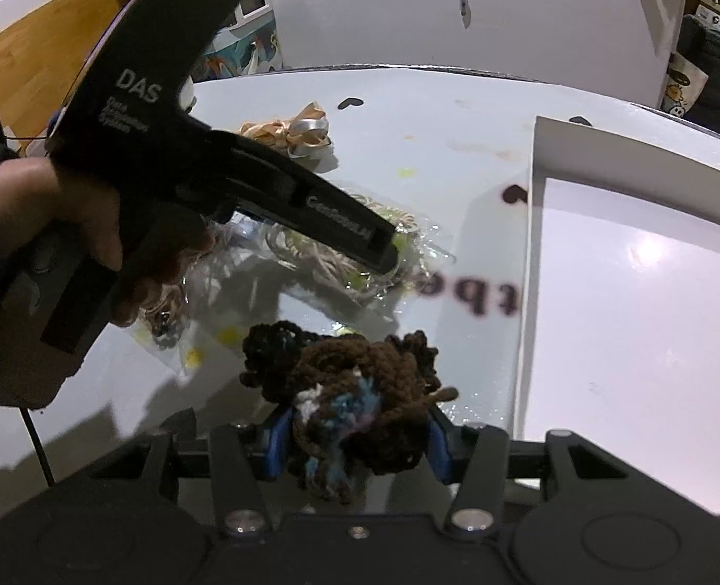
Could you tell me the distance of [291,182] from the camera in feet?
0.45

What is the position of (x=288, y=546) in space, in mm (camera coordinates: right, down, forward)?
(-12, 40, 52)

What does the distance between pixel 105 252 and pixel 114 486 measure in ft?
0.30

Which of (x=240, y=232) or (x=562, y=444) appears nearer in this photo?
(x=562, y=444)

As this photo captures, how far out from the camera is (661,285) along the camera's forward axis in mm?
213

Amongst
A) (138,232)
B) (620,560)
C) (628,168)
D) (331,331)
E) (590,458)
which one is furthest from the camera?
(628,168)

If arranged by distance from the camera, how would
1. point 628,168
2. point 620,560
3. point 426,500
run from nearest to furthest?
point 620,560 < point 426,500 < point 628,168

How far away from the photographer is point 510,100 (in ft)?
1.23

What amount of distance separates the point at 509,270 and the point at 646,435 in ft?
0.45

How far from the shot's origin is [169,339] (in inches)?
9.51

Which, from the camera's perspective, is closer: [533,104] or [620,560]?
[620,560]

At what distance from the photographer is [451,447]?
98mm

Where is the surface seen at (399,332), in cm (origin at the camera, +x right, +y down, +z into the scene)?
(2.3, 2.3, 22.4)

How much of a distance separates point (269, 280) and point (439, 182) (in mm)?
153

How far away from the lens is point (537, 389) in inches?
7.45

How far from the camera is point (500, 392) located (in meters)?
0.19

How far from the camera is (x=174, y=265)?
15.7 centimetres

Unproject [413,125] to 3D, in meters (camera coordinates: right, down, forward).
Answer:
(0.052, -0.166, 0.358)

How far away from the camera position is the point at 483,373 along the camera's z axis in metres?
0.20

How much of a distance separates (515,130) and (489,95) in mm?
82

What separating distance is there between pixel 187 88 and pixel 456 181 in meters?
0.41

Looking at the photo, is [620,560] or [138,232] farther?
[138,232]
